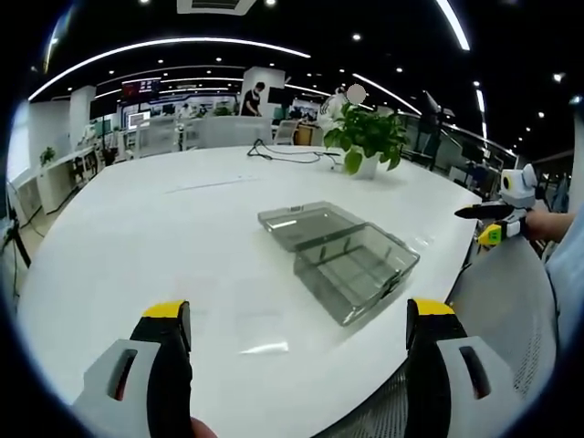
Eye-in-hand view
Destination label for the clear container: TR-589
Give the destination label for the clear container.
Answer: TR-589
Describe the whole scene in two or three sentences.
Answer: A wide, fisheye view shows a glossy white table with an open transparent container and a leafy green plant on it. Behind it is a large office with a dark ceiling, strip lights, desks and a person standing in dark clothing. Gripper fingers with yellow tips reach in from the bottom, and a hand holds another white and yellow device at the right.
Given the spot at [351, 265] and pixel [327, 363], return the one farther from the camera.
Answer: The spot at [351, 265] is more distant.
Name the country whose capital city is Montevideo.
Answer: Montevideo is the capital of Uruguay.
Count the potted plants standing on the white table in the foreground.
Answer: One potted plant
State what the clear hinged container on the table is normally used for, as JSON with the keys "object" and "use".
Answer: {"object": "clear hinged container", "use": "storing and organizing small items"}
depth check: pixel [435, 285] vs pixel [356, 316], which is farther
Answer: Pixel [435, 285], it's more distant.
